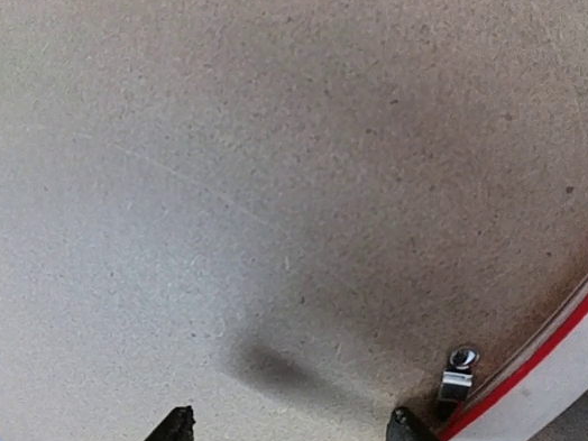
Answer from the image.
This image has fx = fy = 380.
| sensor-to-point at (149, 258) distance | 0.11 m. |
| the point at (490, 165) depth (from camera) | 0.07 m. |
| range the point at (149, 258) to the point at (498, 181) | 0.10 m. |
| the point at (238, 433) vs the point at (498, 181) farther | The point at (238, 433). |
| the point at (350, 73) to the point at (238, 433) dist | 0.12 m. |
